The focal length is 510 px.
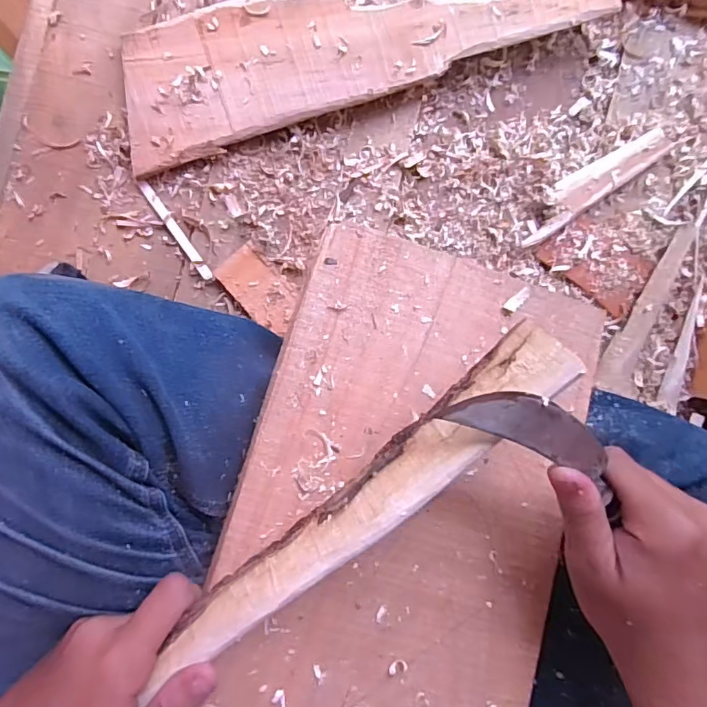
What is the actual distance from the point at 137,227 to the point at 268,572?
33.8 centimetres

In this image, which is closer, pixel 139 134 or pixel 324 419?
pixel 324 419

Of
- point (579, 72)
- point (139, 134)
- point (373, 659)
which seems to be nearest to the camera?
point (373, 659)

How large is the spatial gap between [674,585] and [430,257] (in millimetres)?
205

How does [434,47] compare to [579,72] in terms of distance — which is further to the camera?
[579,72]

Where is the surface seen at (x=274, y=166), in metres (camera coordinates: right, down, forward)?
(-0.076, -0.178, 0.471)

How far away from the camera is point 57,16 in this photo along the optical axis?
16.72 inches

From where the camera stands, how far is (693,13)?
518 mm

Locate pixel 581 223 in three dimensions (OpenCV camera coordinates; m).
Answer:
(0.222, -0.130, 0.516)

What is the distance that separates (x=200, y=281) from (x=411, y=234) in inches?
8.13

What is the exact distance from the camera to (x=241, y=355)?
0.32m

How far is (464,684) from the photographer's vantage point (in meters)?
0.32

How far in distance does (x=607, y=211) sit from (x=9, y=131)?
573 mm

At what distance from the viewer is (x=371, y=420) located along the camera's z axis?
0.31 metres

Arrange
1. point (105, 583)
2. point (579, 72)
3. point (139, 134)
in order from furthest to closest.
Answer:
point (579, 72), point (139, 134), point (105, 583)

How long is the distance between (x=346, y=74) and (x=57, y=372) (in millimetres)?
360

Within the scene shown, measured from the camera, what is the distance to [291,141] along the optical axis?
1.538ft

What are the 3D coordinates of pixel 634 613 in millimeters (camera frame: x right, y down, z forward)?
(129, 119, 260)

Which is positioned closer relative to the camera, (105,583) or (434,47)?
(105,583)

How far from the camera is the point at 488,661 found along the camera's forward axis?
323 millimetres

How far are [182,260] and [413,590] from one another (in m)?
0.33

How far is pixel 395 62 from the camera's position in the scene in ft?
1.47

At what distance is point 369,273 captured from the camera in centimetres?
31.7
